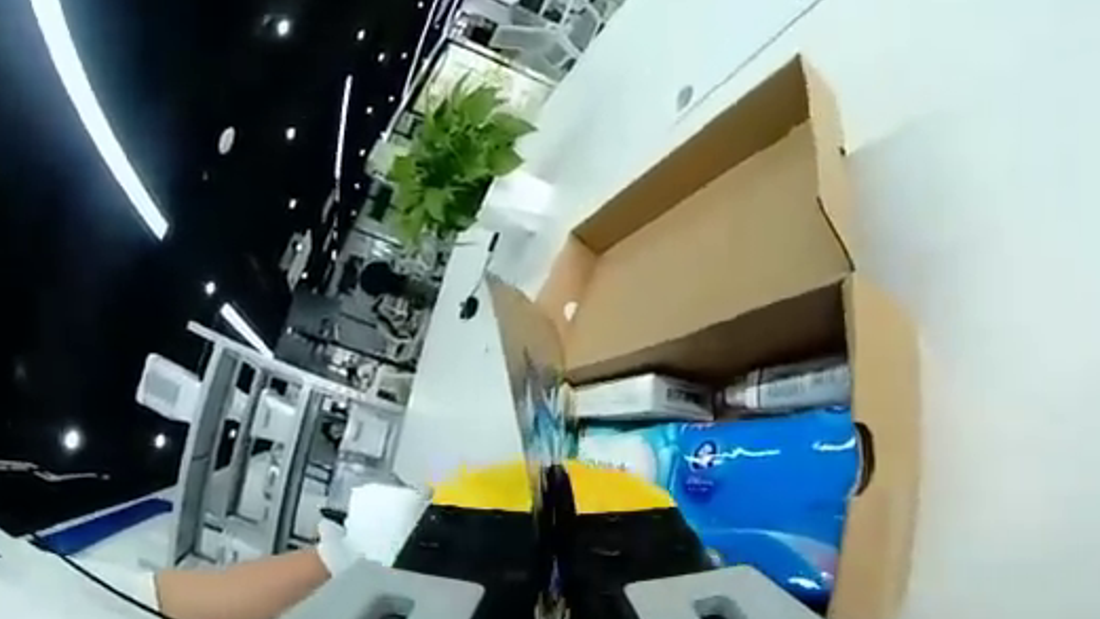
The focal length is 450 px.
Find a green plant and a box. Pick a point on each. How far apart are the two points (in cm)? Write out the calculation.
Green plant: at (454, 153), depth ≈ 82.3 cm
Box: at (735, 254), depth ≈ 24.9 cm
Gap across the image ≈ 34.1 cm
Depth gap = 82.3 - 24.9 = 57.4 cm
Distance = √(gap across the image² + depth gap²) = √(34.1² + 57.4²) = 66.8 cm
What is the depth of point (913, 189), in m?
0.204
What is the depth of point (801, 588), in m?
0.130
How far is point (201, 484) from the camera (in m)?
1.849
